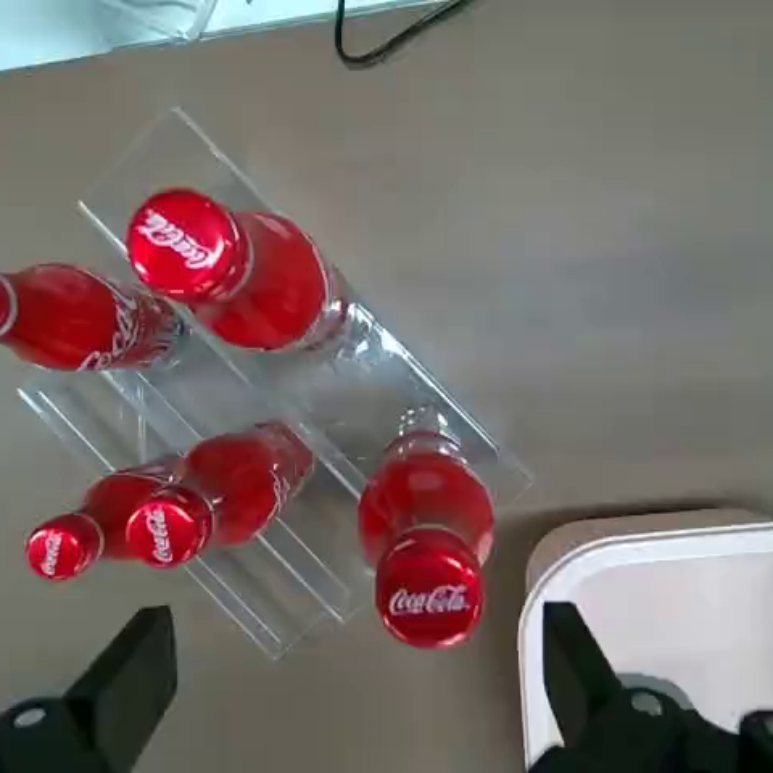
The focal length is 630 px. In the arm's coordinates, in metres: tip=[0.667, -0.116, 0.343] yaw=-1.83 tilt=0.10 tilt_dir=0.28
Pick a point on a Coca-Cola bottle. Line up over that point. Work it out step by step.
Coca-Cola bottle: pixel (425, 538)
Spot straight below the gripper: (366, 600)
Gap right in the image ≈ 0.016 m
Gap up in the image ≈ 0.015 m
Image right, in the arm's axes = (cos(yaw), sin(yaw)) = (cos(-1.83), sin(-1.83)) = (-0.256, -0.967)
Image up, in the arm's axes = (-sin(yaw), cos(yaw)) = (0.967, -0.256)
Move = gap right × image right + gap up × image up = 0.016 × (-0.256, -0.967) + 0.015 × (0.967, -0.256) = (0.010, -0.019) m
New position = tip + move = (0.667, -0.116) + (0.010, -0.019) = (0.677, -0.135) m
Distance to move = √(0.010² + (-0.019)²) = 0.021 m
Lined up before the move (within 0.02 m)? 0.021 ≥ 0.02, so no
